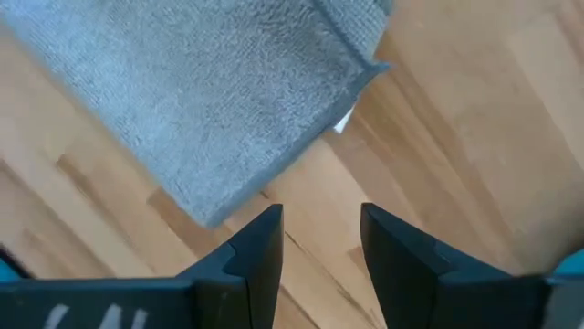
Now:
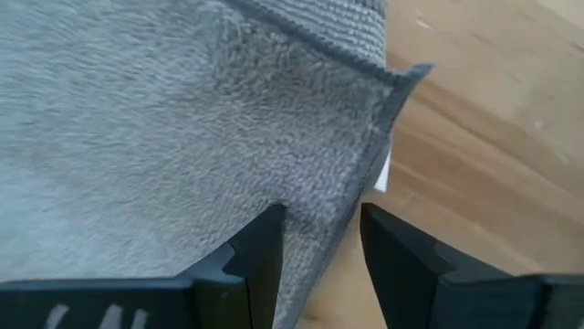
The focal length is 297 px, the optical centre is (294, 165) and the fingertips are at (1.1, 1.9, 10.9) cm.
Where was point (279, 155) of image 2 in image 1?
[280, 82]
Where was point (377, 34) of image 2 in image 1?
[376, 25]
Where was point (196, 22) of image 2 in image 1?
out of view
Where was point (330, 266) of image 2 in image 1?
[285, 171]
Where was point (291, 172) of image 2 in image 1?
[283, 96]
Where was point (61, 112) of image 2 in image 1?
out of view
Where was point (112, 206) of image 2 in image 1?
[158, 68]
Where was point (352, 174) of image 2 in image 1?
[321, 114]
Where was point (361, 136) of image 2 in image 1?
[337, 92]
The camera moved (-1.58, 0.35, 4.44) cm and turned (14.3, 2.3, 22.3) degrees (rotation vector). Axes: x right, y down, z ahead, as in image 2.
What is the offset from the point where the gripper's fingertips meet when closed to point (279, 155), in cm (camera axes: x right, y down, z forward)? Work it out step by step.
Match in image 1: (280, 82)
Lens distortion: small
Without the rotation = (280, 82) rotated by (-14.3, -2.3, -22.3) degrees = (253, 170)
Shift in x = 253 - 279 = -26 px
Pixels from centre = 253 - 294 = -41 px
Depth = (focal length * move right - pixels from centre * move ahead) / shift = (297 * (-1.58) - (-41) * 4.44) / (-26) = (-469.26 - (-182.04)) / (-26) = -287.22 / (-26) = 11.0 cm
Right of the camera = (x - centre x) * depth / focal length = (279 - 294) * 11.0 / 297 = -0.6 cm
Down from the camera = (y - centre y) * depth / focal length = (155 - 165) * 11.0 / 297 = -0.4 cm
From the fingertips = (right, down, depth) - fingertips = (-0.6, -0.4, 11.0) - (1.1, 1.9, 10.9) = (-1.7, -2.3, 0.1) cm
Between the fingers? no
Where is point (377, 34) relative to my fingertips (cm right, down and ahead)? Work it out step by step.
Match in image 1: (376, 25)
Lens distortion: small
Without the rotation = (376, 25) rotated by (-14.3, -2.3, -22.3) degrees = (317, 91)
Shift in x = 317 - 377 = -60 px
Pixels from centre = 317 - 294 = 23 px
Depth = (focal length * move right - pixels from centre * move ahead) / shift = (297 * (-1.58) - 23 * 4.44) / (-60) = (-469.26 - 102.12) / (-60) = -571.38 / (-60) = 9.5 cm
Right of the camera = (x - centre x) * depth / focal length = (377 - 294) * 9.5 / 297 = 2.7 cm
Down from the camera = (y - centre y) * depth / focal length = (34 - 165) * 9.5 / 297 = -4.2 cm
From the fingertips = (right, down, depth) - fingertips = (2.7, -4.2, 9.5) - (1.1, 1.9, 10.9) = (1.6, -6.1, -1.4) cm
Between the fingers? no
